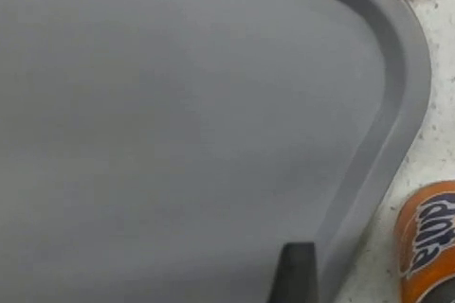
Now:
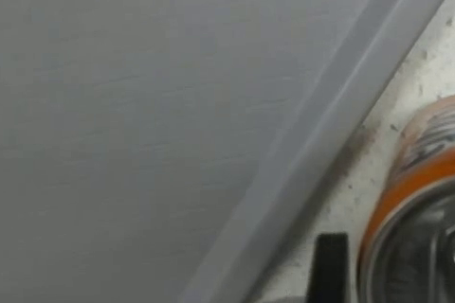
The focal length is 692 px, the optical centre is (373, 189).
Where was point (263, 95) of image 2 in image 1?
[301, 200]
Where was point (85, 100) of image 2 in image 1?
[178, 221]
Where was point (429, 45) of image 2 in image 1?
[409, 153]
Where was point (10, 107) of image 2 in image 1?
[124, 232]
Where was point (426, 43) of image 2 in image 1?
[407, 152]
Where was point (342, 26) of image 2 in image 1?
[350, 149]
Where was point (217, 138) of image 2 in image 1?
[273, 233]
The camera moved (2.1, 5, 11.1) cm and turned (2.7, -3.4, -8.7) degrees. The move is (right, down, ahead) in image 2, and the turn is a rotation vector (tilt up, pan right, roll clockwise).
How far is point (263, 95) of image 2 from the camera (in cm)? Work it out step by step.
In image 1: (301, 200)
Lens distortion: small
With the camera's turn undone = (301, 200) rotated by (-2.7, 3.4, 8.7) degrees = (339, 225)
Shift in y = 225 − 95 = 130 px
Pixels from centre = 225 − 189 = 36 px
Depth = (focal length × move down − pixels from centre × move ahead) ÷ shift = (692 × 5 − 36 × 11.1) ÷ 130 = (3460 − 399.6) ÷ 130 = 3060.4 ÷ 130 = 23.5 cm
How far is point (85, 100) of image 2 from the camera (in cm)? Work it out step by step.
In image 1: (178, 221)
Lens distortion: small
With the camera's turn undone = (178, 221) rotated by (-2.7, 3.4, 8.7) degrees = (216, 226)
Shift in x = 216 − 85 = 131 px
Pixels from centre = 216 − 373 = -157 px
Depth = (focal length × move right − pixels from centre × move ahead) ÷ shift = (692 × 2.1 − (-157) × 11.1) ÷ 131 = (1453.2 − (-1742.7)) ÷ 131 = 3195.9 ÷ 131 = 24.4 cm
